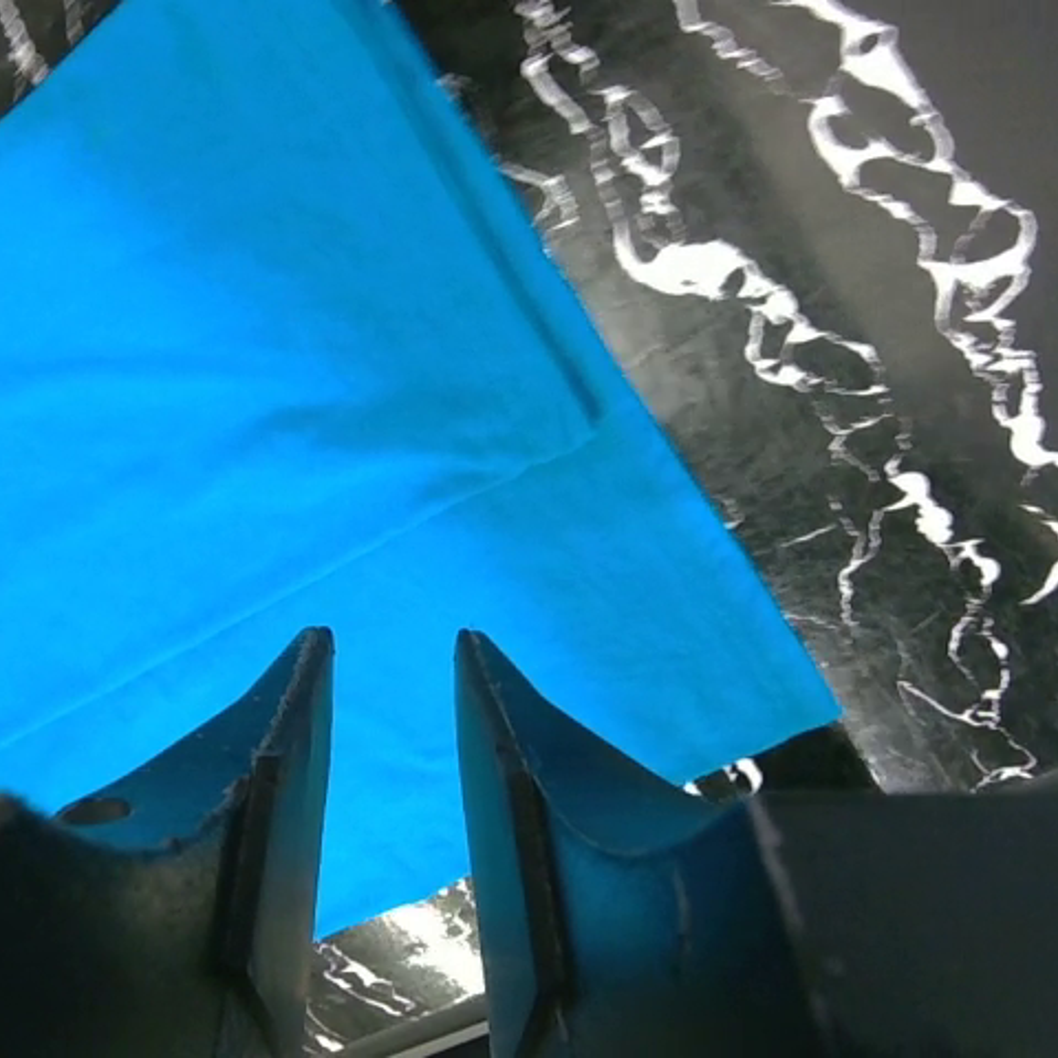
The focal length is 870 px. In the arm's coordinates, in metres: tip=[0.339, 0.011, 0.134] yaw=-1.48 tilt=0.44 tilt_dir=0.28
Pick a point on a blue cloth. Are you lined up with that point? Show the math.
Blue cloth: at (219, 364)
Spot straight below the gripper: (429, 432)
Offset right in the picture ~ -0.062 m
Offset up in the picture ~ 0.021 m
Picture right, in the arm's axes = (cos(yaw), sin(yaw)) = (cos(-1.48), sin(-1.48)) = (0.091, -0.996)
Picture up, in the arm's axes = (-sin(yaw), cos(yaw)) = (0.996, 0.091)
Move = offset right * picture right + offset up * picture up = -0.062 * (0.091, -0.996) + 0.021 * (0.996, 0.091) = (0.015, 0.064) m
Goal = tip + move = (0.339, 0.011) + (0.015, 0.064) = (0.354, 0.075) m
Length of the move = sqrt(0.015**2 + 0.064**2) = 0.066 m
Lined up (within 0.02 m)? 0.066 >= 0.02, so no
